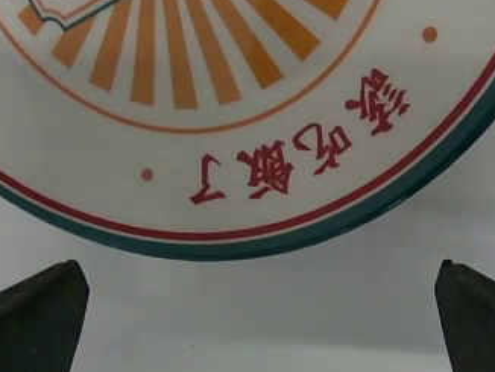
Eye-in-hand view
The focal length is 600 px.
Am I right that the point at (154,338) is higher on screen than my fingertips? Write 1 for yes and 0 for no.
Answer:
0
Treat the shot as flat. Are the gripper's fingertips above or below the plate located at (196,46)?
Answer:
below
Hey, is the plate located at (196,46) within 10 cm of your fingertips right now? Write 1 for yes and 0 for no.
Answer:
1
